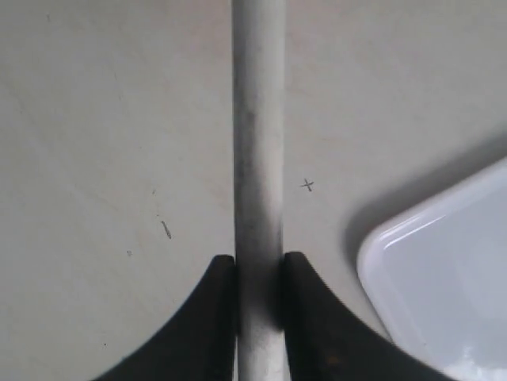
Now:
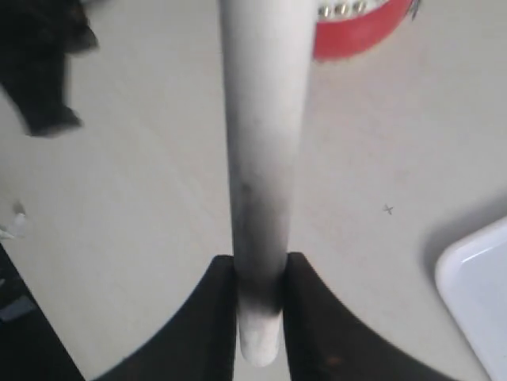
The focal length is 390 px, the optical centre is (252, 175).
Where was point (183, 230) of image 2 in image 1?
[53, 214]
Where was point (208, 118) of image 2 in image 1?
[78, 64]
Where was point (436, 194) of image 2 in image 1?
[363, 168]
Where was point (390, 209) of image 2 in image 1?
[309, 185]
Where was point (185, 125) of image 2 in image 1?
[47, 72]
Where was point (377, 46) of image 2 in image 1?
out of view
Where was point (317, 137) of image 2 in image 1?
[224, 94]
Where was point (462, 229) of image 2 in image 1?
[389, 208]
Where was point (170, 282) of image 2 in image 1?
[40, 279]
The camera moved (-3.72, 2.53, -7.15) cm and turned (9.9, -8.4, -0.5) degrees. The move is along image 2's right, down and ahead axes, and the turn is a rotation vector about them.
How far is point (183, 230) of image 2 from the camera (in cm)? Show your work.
In image 1: (53, 214)
Lens distortion: small
Corrected for the turn = (53, 214) rotated by (-9.9, 8.4, 0.5) degrees = (115, 278)
Disparity in x = 115 − 183 = -68 px
Pixels from centre = 115 − 252 = -137 px
Depth = (focal length × move right − pixels from centre × move ahead) ÷ disparity = (390 × (-3.72) − (-137) × (-7.15)) ÷ (-68) = (-1450.8 − 979.55) ÷ (-68) = -2430.35 ÷ (-68) = 35.7 cm
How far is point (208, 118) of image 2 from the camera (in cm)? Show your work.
In image 1: (78, 64)
Lens distortion: small
Corrected for the turn = (78, 64) rotated by (-9.9, 8.4, 0.5) degrees = (148, 137)
Disparity in x = 148 − 208 = -60 px
Pixels from centre = 148 − 252 = -104 px
Depth = (focal length × move right − pixels from centre × move ahead) ÷ disparity = (390 × (-3.72) − (-104) × (-7.15)) ÷ (-60) = (-1450.8 − 743.6) ÷ (-60) = -2194.4 ÷ (-60) = 36.6 cm
